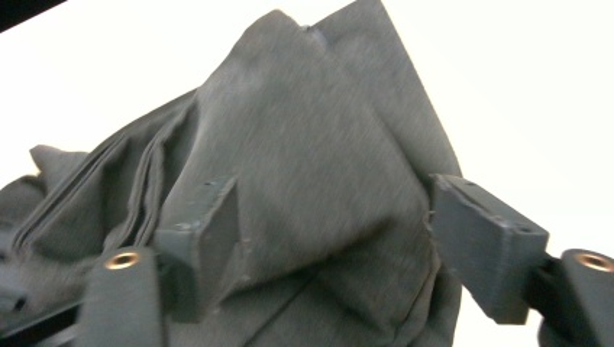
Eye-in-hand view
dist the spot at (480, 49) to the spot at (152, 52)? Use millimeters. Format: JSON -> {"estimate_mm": 281}
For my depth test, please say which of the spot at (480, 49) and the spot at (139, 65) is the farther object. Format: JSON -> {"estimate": "spot at (139, 65)"}
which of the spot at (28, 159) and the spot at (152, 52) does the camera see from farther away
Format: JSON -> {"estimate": "spot at (152, 52)"}
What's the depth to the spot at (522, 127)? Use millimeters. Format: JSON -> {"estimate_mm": 196}
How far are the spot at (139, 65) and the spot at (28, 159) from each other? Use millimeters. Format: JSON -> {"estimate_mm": 115}
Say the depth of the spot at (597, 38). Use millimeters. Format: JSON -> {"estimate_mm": 233}
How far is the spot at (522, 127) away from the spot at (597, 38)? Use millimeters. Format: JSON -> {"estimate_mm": 114}
